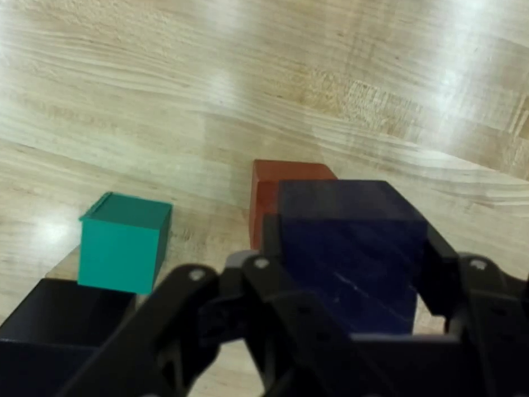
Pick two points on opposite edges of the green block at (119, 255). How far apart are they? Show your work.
True span ≈ 6.1 cm
Edge pixels: (114, 290), (129, 196)
Apparent span = sqrt((129 - 114)^2 + (290 - 196)^2) = 95 px
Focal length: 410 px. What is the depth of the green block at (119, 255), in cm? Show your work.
Distance from the camera = focal length * true span / apparent span = 410 * 6.1 / 95 = 26.3 cm
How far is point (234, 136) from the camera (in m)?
0.270
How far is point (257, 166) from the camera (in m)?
0.262
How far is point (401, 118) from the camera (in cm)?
27.2
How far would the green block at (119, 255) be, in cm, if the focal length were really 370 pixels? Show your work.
Distance from the camera = focal length * true span / apparent span = 370 * 6.1 / 95 = 23.8 cm
